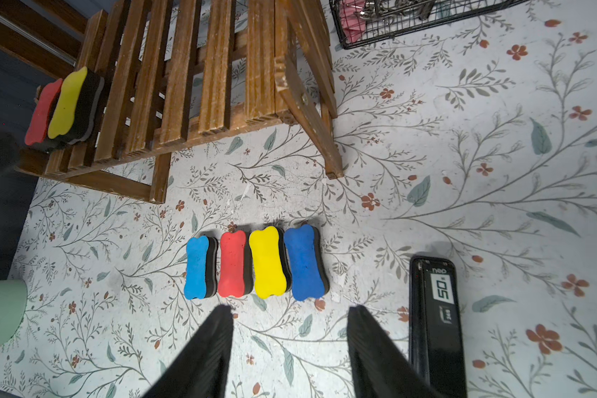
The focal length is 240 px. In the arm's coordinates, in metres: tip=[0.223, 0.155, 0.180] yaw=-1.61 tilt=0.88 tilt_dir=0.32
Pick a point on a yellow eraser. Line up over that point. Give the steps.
Yellow eraser: at (265, 241)
Going straight down, the gripper lands at: (358, 290)
Offset right in the picture ~ -0.099 m
Offset up in the picture ~ 0.048 m
Picture right, in the arm's axes = (cos(yaw), sin(yaw)) = (cos(-1.61), sin(-1.61)) = (-0.039, -0.999)
Picture up, in the arm's axes = (-sin(yaw), cos(yaw)) = (0.999, -0.039)
Move = offset right * picture right + offset up * picture up = -0.099 * (-0.039, -0.999) + 0.048 * (0.999, -0.039) = (0.052, 0.097) m
Target = tip + move = (0.223, 0.155) + (0.052, 0.097) = (0.275, 0.252) m
Distance to move = sqrt(0.052**2 + 0.097**2) = 0.110 m
Already lined up (within 0.02 m)? 0.110 >= 0.02, so no
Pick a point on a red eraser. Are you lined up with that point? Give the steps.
Red eraser: at (235, 285)
Going straight down, the gripper lands at: (358, 290)
Offset right in the picture ~ -0.136 m
Offset up in the picture ~ 0.002 m
Picture right, in the arm's axes = (cos(yaw), sin(yaw)) = (cos(-1.61), sin(-1.61)) = (-0.039, -0.999)
Picture up, in the arm's axes = (-sin(yaw), cos(yaw)) = (0.999, -0.039)
Move = offset right * picture right + offset up * picture up = -0.136 * (-0.039, -0.999) + 0.002 * (0.999, -0.039) = (0.007, 0.136) m
Target = tip + move = (0.223, 0.155) + (0.007, 0.136) = (0.230, 0.291) m
Distance to move = sqrt(0.007**2 + 0.136**2) = 0.136 m
Lined up (within 0.02 m)? 0.136 >= 0.02, so no
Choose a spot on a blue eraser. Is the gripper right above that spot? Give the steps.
Blue eraser: at (301, 239)
Going straight down, the gripper lands at: (358, 290)
Offset right in the picture ~ -0.054 m
Offset up in the picture ~ 0.048 m
Picture right, in the arm's axes = (cos(yaw), sin(yaw)) = (cos(-1.61), sin(-1.61)) = (-0.039, -0.999)
Picture up, in the arm's axes = (-sin(yaw), cos(yaw)) = (0.999, -0.039)
Move = offset right * picture right + offset up * picture up = -0.054 * (-0.039, -0.999) + 0.048 * (0.999, -0.039) = (0.050, 0.052) m
Target = tip + move = (0.223, 0.155) + (0.050, 0.052) = (0.273, 0.207) m
Distance to move = sqrt(0.050**2 + 0.052**2) = 0.072 m
Lined up (within 0.02 m)? 0.072 >= 0.02, so no
